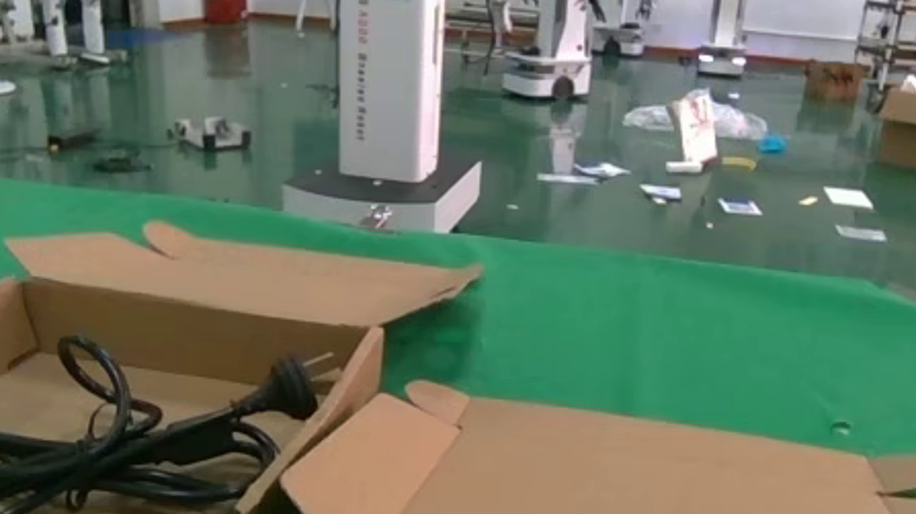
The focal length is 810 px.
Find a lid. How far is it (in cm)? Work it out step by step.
Location: (308, 285)
Edges: (9, 241), (439, 300)
Apparent span = sqrt((439 - 9)^2 + (300 - 241)^2) = 434 px
Physical span ≈ 31.4 cm
Distance = focal length * physical span / apparent span = 810 * 31.4 / 434 = 58.6 cm
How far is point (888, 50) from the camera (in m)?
6.00
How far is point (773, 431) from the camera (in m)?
0.51
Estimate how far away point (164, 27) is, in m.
6.87
